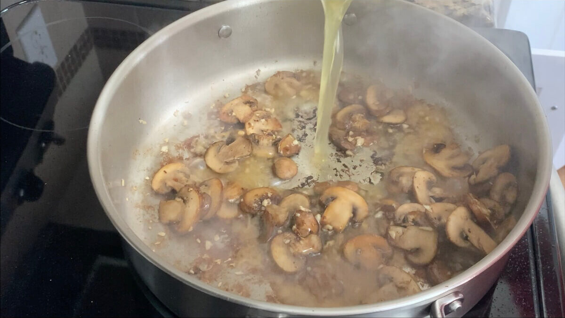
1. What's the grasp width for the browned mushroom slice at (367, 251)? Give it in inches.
1.2
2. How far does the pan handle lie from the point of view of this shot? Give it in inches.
14.3
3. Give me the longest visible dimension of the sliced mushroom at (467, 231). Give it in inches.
1.4
